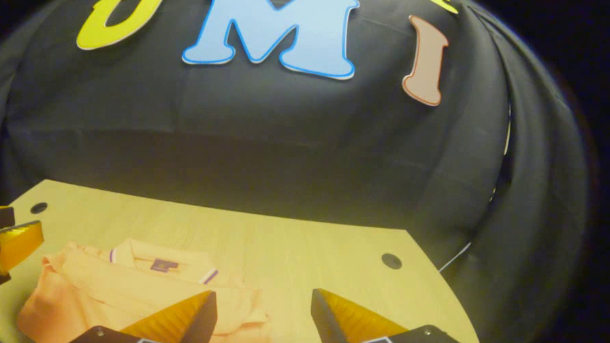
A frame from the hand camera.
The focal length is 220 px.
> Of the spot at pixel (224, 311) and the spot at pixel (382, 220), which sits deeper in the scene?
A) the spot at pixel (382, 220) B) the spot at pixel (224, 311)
A) the spot at pixel (382, 220)
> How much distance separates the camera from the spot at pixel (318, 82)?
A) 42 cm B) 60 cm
A) 42 cm
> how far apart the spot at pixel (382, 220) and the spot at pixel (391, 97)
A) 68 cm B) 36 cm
B) 36 cm
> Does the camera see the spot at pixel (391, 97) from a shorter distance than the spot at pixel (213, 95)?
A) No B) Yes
A) No
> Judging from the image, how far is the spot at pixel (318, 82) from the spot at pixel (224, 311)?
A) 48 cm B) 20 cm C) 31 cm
A) 48 cm
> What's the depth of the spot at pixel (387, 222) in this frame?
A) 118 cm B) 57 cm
B) 57 cm
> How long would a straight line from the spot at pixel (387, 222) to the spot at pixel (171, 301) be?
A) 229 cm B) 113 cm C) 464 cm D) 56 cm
D) 56 cm
